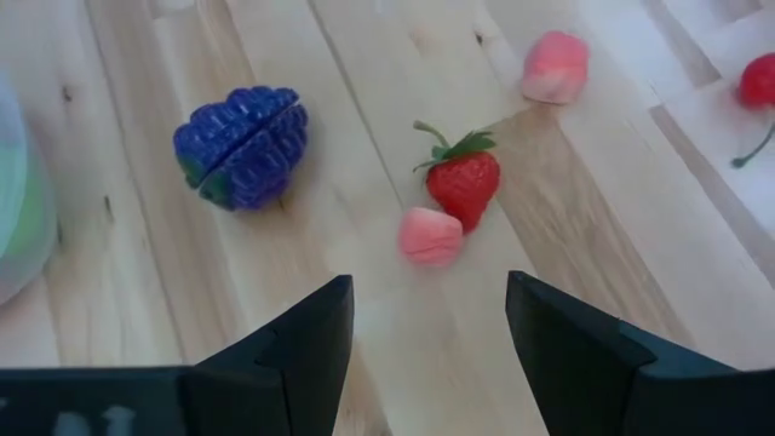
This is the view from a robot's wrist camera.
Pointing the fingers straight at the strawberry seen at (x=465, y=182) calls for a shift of 2 cm to the right and 1 cm up.
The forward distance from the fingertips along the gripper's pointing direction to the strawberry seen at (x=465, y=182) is 6 cm.
